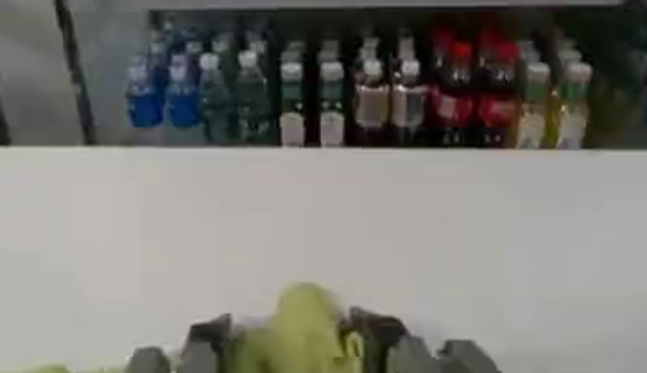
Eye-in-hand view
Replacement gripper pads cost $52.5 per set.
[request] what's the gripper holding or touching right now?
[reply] There's a soft-looking yellow-green item between the gripper's fingers.
[request] How far is it from the spot at pixel (172, 303) over to the spot at pixel (291, 339) (mm)? Number only.
[reply] 54
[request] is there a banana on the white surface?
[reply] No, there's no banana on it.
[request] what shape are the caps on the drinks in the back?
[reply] Round, short cylinders
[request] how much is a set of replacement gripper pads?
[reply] A set costs $52.5.
